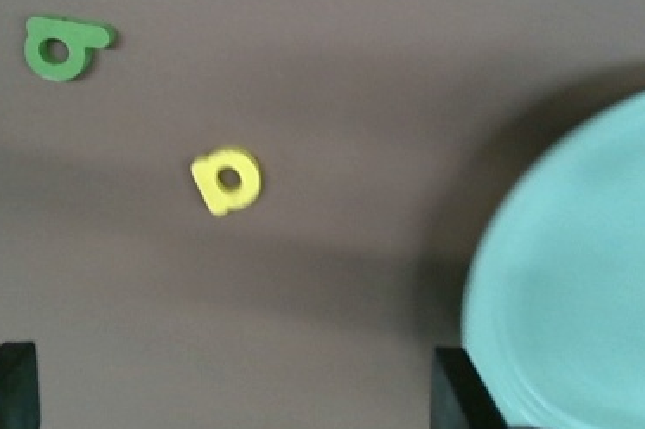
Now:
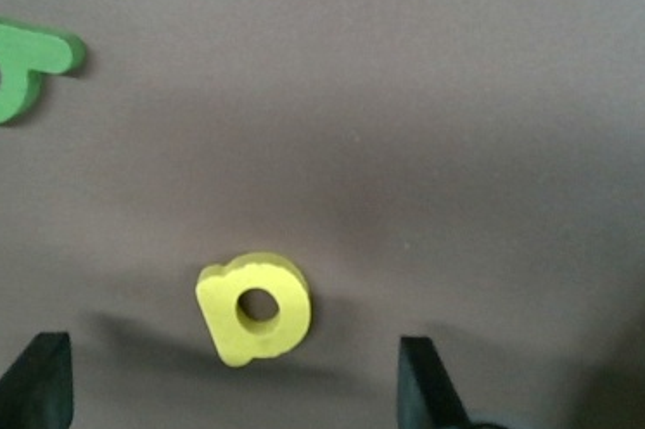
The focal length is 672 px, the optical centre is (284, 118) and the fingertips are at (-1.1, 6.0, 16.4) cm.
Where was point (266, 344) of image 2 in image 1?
[235, 201]
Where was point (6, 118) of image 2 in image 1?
[73, 76]
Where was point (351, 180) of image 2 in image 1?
[285, 99]
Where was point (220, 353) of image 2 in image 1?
[209, 208]
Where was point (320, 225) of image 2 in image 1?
[264, 127]
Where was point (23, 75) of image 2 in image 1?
[81, 50]
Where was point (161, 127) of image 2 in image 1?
[165, 75]
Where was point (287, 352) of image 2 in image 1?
[249, 205]
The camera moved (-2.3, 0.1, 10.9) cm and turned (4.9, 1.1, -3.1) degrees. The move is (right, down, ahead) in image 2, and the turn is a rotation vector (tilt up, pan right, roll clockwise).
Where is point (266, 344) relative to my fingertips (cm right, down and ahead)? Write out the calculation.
Match in image 1: (235, 201)
Lens distortion: small
Corrected for the turn = (235, 201) rotated by (-4.9, -1.1, 3.1) degrees = (215, 257)
Disparity in y = 257 - 344 = -87 px
Pixels from centre = 257 - 118 = 139 px
Depth = (focal length * move down - pixels from centre * move ahead) / disparity = (672 * 0.1 - 139 * 10.9) / (-87) = (67.2 - 1515.1) / (-87) = -1447.9 / (-87) = 16.6 cm
Right of the camera = (x - centre x) * depth / focal length = (266 - 284) * 16.6 / 672 = -0.4 cm
Down from the camera = (y - centre y) * depth / focal length = (344 - 118) * 16.6 / 672 = 5.6 cm
From the fingertips = (right, down, depth) - fingertips = (-0.4, 5.6, 16.6) - (-1.1, 6.0, 16.4) = (0.7, -0.4, 0.2) cm
Between the fingers? yes
